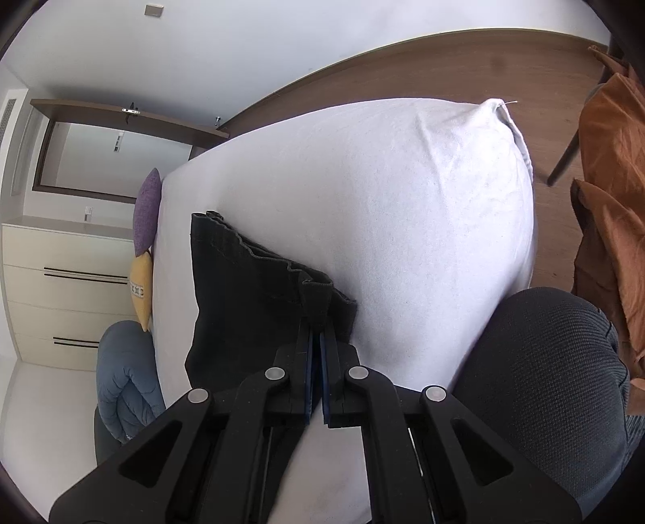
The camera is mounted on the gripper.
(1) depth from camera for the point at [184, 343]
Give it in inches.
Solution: I'd say 23.3 inches.
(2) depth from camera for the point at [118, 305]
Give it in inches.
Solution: I'd say 87.9 inches.
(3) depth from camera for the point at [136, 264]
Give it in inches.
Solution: I'd say 45.7 inches.
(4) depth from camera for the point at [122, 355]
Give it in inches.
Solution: I'd say 39.6 inches.
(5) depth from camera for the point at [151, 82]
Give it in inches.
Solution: I'd say 47.5 inches.
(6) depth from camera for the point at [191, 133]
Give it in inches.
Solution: I'd say 85.4 inches.
